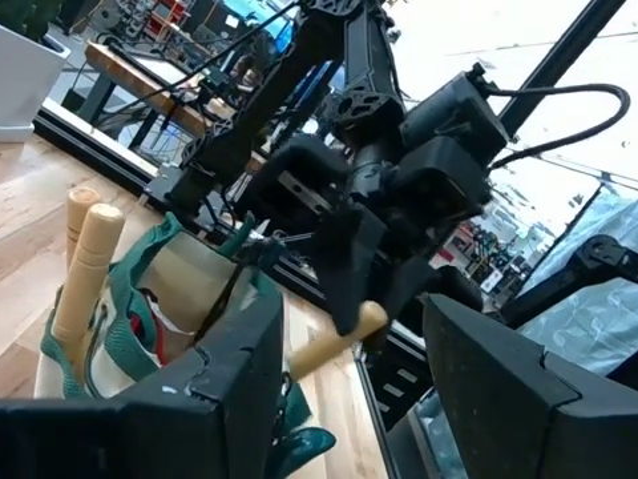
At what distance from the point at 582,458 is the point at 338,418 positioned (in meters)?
0.517

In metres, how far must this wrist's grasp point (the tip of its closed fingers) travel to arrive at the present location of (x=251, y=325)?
0.034

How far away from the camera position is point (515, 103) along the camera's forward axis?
696 mm

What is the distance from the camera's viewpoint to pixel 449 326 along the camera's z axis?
8.6cm

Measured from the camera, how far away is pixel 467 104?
0.323m

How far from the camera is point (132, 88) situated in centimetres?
159.2

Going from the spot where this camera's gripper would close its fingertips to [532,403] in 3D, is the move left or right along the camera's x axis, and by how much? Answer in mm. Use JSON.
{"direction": "right", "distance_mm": 21}

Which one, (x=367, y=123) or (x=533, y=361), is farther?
(x=367, y=123)

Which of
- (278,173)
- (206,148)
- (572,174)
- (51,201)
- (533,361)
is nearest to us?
(533,361)

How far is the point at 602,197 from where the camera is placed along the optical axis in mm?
2290

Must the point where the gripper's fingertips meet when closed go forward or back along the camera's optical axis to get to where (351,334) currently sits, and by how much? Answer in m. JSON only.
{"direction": "forward", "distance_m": 0.145}

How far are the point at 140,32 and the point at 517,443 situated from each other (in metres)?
5.666

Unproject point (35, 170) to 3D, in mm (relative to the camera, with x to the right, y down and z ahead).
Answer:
(-375, -90, 560)

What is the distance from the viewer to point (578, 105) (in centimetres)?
366.1

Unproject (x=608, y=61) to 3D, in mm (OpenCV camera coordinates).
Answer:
(2247, -1381, 3353)

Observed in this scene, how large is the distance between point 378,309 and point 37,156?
1.862ft

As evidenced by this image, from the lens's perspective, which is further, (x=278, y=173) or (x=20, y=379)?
(x=20, y=379)

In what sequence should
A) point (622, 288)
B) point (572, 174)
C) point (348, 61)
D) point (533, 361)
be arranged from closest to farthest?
1. point (533, 361)
2. point (348, 61)
3. point (622, 288)
4. point (572, 174)

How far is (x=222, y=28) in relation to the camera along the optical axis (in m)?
4.646

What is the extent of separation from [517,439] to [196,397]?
48 millimetres

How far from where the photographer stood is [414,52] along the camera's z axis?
4.178 meters

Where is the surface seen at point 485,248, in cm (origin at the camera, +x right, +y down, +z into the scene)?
(164.5, 8.6, 426.9)

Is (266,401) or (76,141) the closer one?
(266,401)

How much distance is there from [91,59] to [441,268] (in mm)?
1671

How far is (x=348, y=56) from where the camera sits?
47.7cm

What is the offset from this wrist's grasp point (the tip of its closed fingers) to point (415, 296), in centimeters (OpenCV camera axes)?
(5.8, 1.9, 19.0)

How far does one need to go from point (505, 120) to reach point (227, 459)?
748 millimetres
